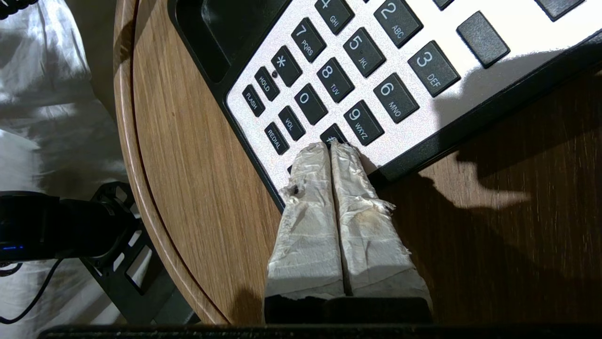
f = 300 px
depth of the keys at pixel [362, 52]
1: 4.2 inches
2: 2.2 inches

1

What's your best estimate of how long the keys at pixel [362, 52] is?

0.6 inches

